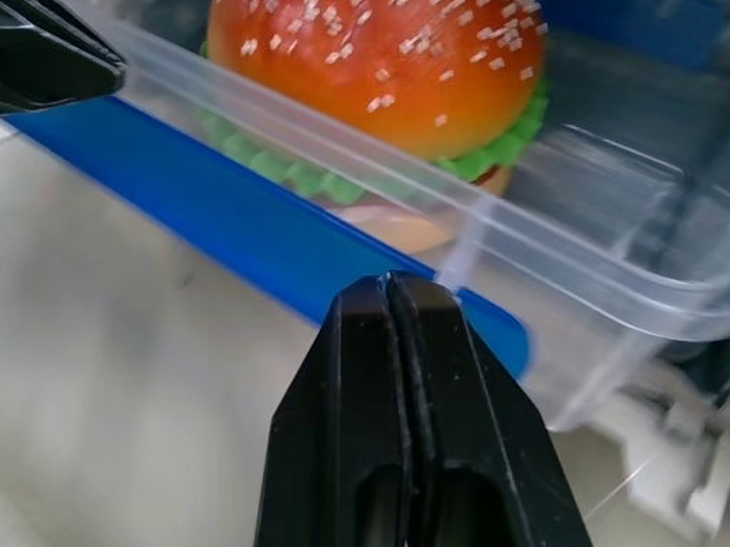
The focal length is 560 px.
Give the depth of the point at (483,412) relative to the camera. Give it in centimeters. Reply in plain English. Measured from the camera, the point at (483,412) is 6.2 centimetres away.
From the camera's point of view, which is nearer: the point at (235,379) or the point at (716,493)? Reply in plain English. For the point at (235,379) versus the point at (716,493), closer to the camera is the point at (716,493).
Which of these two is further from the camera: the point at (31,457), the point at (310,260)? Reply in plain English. Of the two, the point at (31,457) and the point at (310,260), the farther is the point at (31,457).
